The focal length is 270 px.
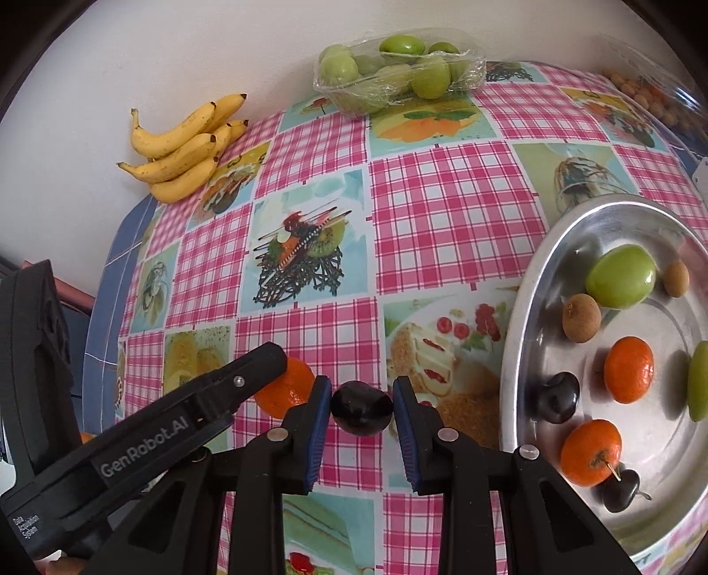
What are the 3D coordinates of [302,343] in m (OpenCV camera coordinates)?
(-0.039, 0.022, 0.186)

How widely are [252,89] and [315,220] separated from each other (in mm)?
291

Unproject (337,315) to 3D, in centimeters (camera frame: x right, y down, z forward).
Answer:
(-1.4, 0.3, 18.2)

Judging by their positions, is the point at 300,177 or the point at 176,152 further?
the point at 176,152

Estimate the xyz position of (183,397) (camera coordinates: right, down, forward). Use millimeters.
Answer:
(-53, 26, 67)

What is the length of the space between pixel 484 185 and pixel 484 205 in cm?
1.9

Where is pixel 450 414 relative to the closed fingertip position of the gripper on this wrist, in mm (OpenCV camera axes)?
(50, 22, 11)

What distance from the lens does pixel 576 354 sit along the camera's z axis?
12.1 centimetres

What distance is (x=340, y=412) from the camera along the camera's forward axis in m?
0.113

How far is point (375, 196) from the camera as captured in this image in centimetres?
20.0

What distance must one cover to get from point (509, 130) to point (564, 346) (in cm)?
18.7

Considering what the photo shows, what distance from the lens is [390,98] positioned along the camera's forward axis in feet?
0.690

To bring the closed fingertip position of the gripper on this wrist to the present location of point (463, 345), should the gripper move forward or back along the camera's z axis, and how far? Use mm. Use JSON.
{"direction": "forward", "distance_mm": 20}

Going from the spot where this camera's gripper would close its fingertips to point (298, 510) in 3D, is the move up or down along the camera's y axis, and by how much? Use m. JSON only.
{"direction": "down", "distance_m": 0.102}

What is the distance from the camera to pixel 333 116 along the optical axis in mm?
265

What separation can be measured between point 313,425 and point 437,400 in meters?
0.087

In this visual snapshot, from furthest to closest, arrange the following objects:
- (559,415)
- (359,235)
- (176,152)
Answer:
1. (176,152)
2. (359,235)
3. (559,415)

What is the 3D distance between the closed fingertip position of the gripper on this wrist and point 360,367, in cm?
3.8

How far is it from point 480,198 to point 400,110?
0.149 metres

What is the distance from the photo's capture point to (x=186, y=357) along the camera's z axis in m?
0.228

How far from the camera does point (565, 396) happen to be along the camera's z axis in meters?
0.102

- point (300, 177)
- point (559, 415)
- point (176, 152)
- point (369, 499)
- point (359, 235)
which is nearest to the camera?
point (559, 415)

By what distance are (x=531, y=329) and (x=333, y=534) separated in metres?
0.175

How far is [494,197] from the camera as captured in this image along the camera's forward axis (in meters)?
0.165

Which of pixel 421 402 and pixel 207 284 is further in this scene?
pixel 207 284

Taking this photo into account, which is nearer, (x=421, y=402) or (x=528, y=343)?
(x=528, y=343)

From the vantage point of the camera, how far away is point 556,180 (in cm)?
15.0
